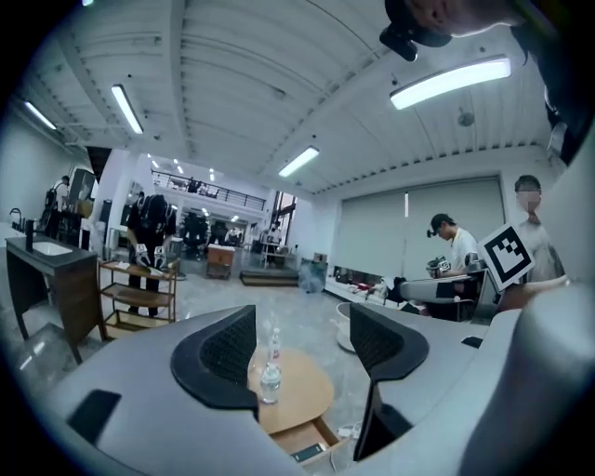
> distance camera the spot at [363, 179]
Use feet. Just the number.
9.6
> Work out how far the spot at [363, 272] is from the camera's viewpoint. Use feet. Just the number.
9.4
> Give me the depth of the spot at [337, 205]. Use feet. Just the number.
11.9
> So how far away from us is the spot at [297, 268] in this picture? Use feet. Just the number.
14.8
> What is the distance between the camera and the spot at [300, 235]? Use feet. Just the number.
15.6
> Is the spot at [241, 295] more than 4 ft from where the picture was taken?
Yes.
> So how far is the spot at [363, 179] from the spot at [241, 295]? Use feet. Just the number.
11.5
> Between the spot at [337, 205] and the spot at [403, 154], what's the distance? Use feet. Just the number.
6.6
